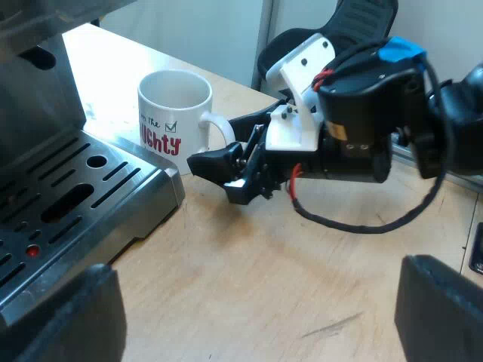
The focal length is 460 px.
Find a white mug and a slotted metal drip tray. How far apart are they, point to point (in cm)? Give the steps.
White mug: pixel (175, 98), depth ≈ 54.4 cm
Slotted metal drip tray: pixel (66, 195), depth ≈ 41.3 cm
Offset in the image plane ≈ 13.8 cm
Depth offset = 54.4 - 41.3 = 13.1 cm
Distance = sqrt(offset in the image plane^2 + depth offset^2) = sqrt(13.8^2 + 13.1^2) = 19.0 cm
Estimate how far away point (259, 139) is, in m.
0.43
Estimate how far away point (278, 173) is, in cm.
42.5
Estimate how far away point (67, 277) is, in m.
0.36
